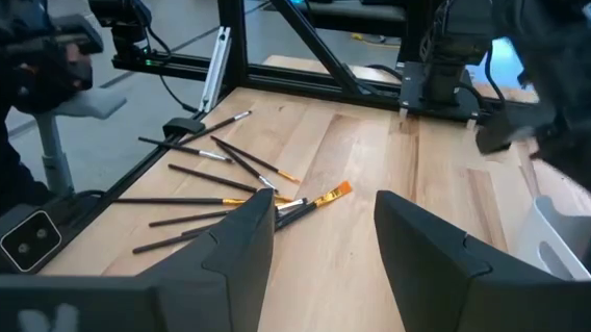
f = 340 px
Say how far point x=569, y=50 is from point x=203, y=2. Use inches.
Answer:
199.7 inches
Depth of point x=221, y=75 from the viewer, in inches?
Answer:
22.8 inches
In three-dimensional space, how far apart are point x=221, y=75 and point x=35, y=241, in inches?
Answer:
14.6 inches
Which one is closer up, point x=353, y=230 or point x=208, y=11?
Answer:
point x=353, y=230
